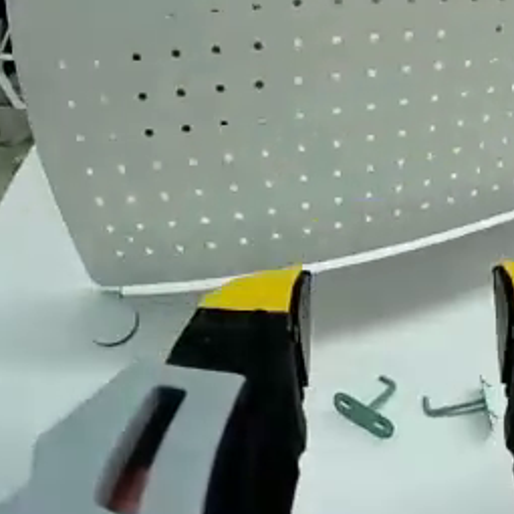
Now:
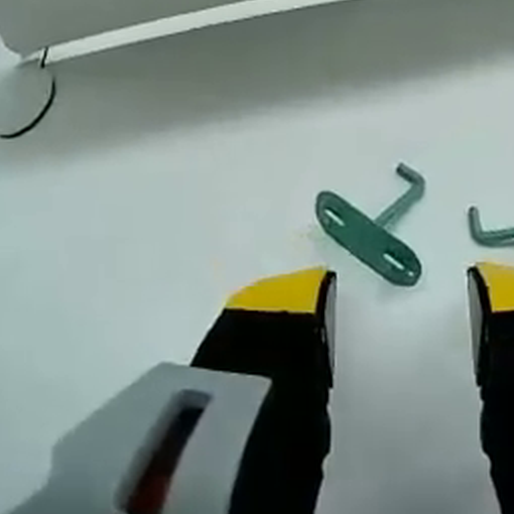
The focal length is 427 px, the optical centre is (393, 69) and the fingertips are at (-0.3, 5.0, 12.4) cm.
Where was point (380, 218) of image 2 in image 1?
[370, 404]
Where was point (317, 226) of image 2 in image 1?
[334, 411]
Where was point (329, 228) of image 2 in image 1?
[342, 411]
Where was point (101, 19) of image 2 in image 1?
[169, 265]
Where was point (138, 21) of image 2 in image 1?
[195, 267]
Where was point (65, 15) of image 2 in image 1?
[142, 260]
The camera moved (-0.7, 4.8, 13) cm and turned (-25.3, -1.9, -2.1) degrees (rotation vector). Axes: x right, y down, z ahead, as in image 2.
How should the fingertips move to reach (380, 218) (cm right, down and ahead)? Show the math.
Match in image 1: (370, 404)
Lens distortion: too large to triangulate
Depth ≈ 15.2 cm
Right of the camera ≈ -0.5 cm
Down from the camera ≈ 5.5 cm
From the fingertips = (right, down, depth) - fingertips = (-0.5, 5.5, 15.2) - (-0.3, 5.0, 12.4) = (-0.2, 0.5, 2.8) cm
Is that point where the fingertips would close? no
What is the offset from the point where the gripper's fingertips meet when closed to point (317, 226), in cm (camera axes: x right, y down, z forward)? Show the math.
Match in image 1: (334, 411)
Lens distortion: too large to triangulate
Depth ≈ 15.1 cm
Right of the camera ≈ -2.9 cm
Down from the camera ≈ 5.9 cm
From the fingertips = (right, down, depth) - fingertips = (-2.9, 5.9, 15.1) - (-0.3, 5.0, 12.4) = (-2.6, 0.9, 2.7) cm
Is that point where the fingertips would close? no
